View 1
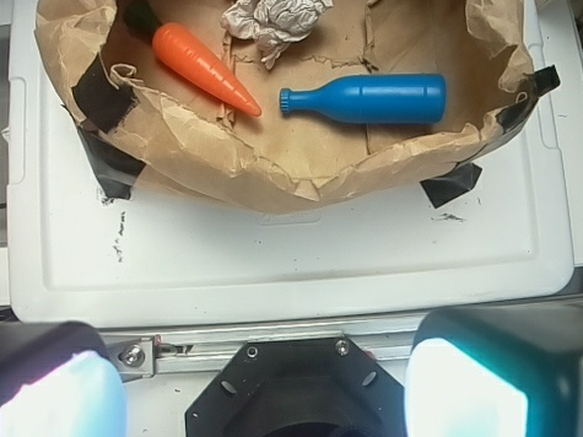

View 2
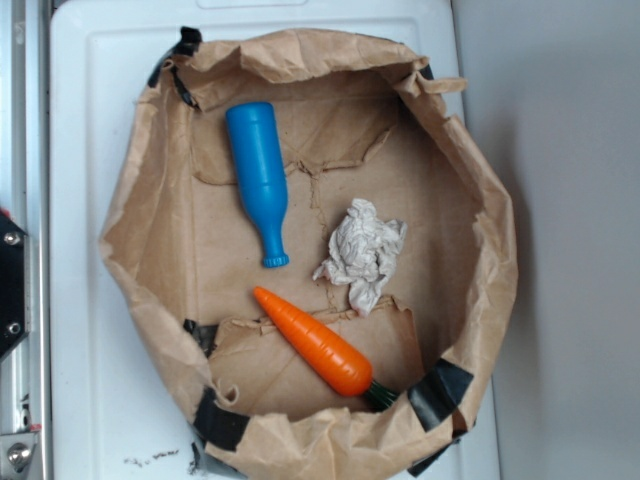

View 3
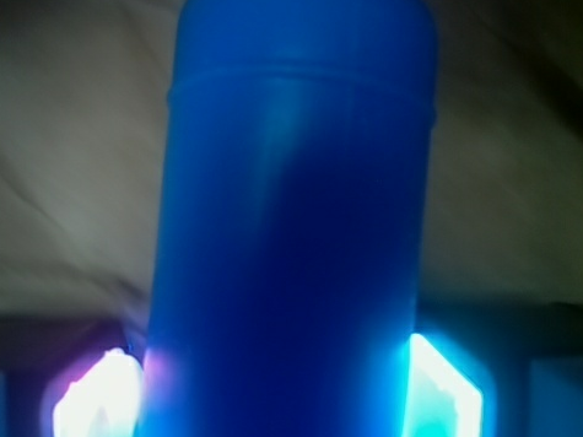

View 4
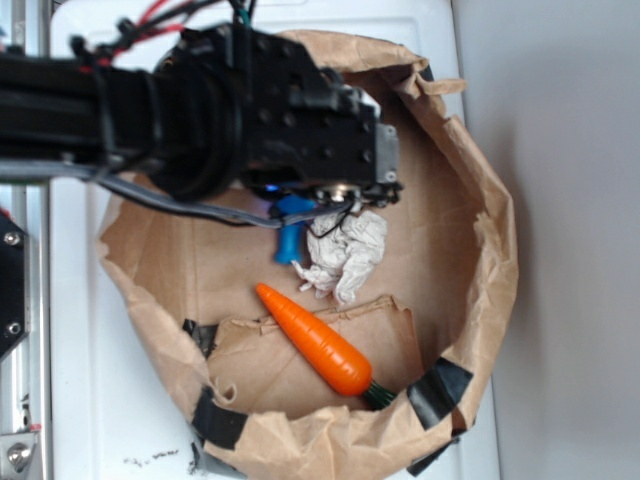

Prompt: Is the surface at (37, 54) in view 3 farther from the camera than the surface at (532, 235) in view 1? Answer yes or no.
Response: no

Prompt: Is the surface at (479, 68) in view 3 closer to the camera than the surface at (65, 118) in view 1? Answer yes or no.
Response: yes

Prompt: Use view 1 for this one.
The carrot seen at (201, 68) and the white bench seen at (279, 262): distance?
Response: 5.7 in

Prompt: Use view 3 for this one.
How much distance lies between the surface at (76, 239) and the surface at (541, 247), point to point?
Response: 3.4 in

